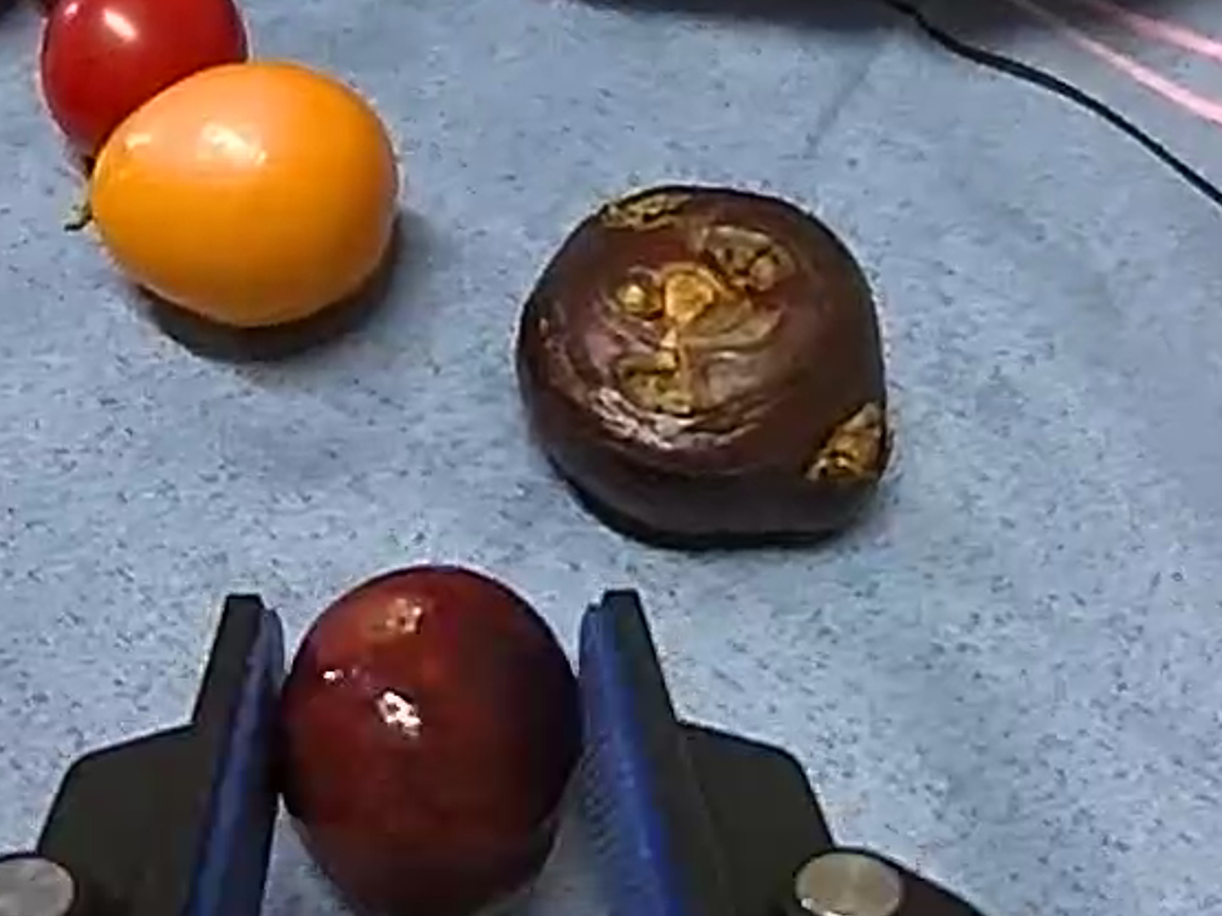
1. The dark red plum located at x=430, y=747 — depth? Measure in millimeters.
105 millimeters
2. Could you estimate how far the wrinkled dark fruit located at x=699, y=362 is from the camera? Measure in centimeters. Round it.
15 centimeters
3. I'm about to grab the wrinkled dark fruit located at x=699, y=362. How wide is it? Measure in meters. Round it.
0.04 meters
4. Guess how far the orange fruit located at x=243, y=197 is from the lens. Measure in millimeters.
163 millimeters
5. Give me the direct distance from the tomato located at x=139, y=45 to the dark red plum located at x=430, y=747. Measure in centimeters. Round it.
12 centimeters
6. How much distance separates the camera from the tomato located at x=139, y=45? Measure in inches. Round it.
7 inches
